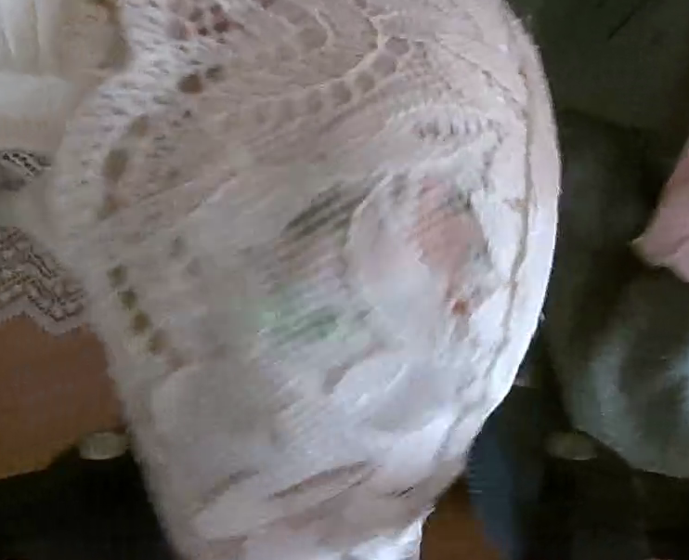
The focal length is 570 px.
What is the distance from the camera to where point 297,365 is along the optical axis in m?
0.071

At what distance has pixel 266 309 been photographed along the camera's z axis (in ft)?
0.235

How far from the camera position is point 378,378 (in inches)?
2.82

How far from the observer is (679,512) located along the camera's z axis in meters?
0.072

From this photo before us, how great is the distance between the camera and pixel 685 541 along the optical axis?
0.069 meters

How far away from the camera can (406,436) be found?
0.075m

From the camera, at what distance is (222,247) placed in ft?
0.238

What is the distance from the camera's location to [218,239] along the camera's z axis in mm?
73

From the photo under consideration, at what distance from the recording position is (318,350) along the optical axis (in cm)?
7.1
